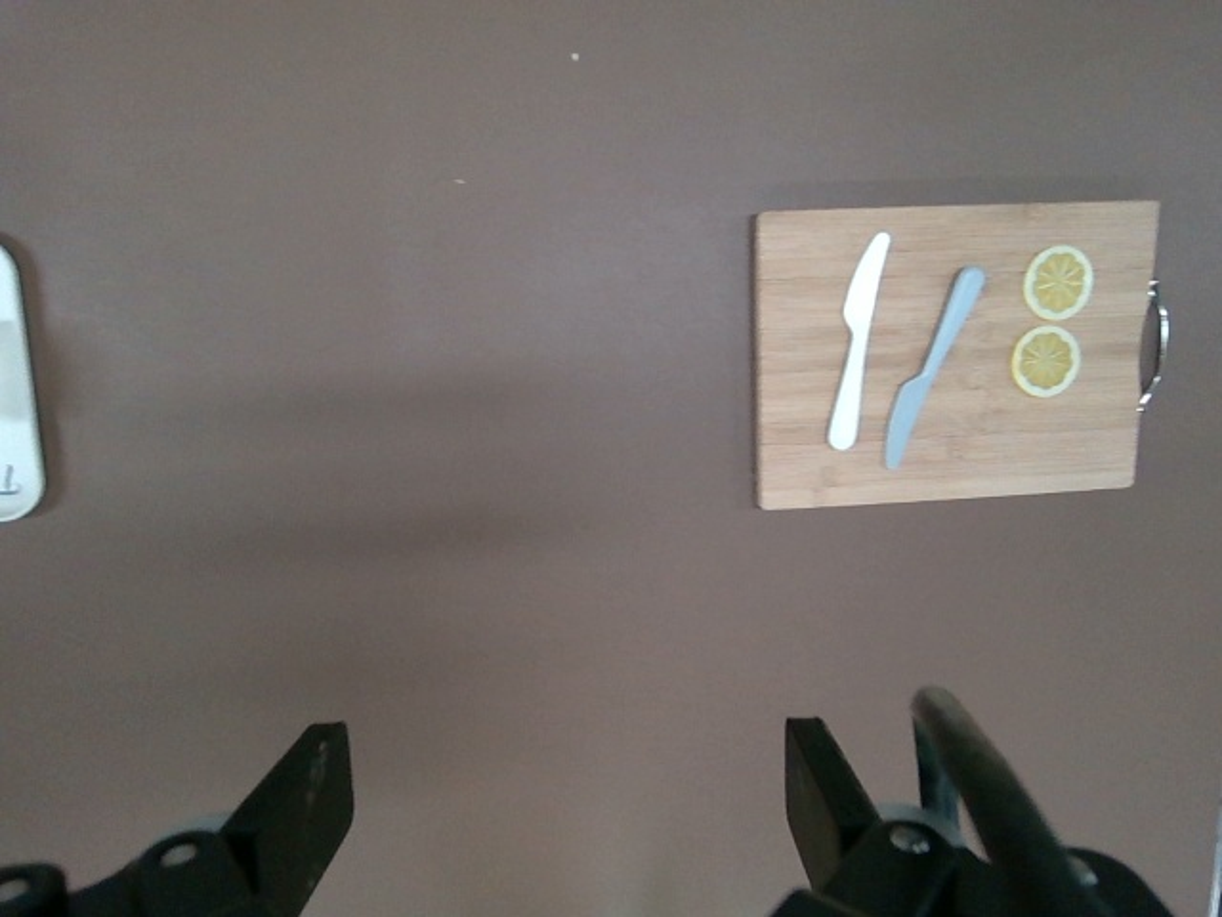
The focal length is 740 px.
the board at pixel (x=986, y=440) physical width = 324 millimetres
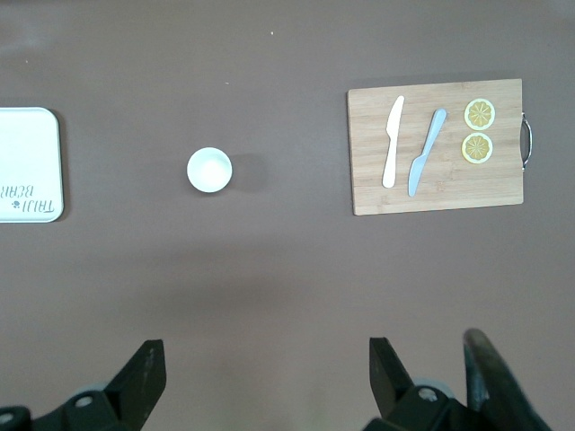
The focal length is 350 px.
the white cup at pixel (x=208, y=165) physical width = 77 millimetres
